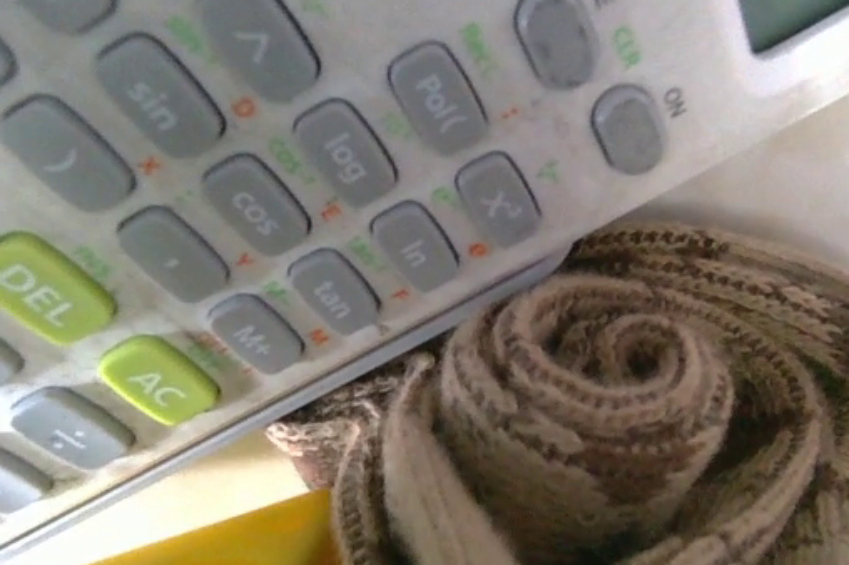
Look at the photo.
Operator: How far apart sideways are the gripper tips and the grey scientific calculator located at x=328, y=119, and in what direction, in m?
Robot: Left by 0.017 m
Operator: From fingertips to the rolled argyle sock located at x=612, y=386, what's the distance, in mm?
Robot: 32 mm
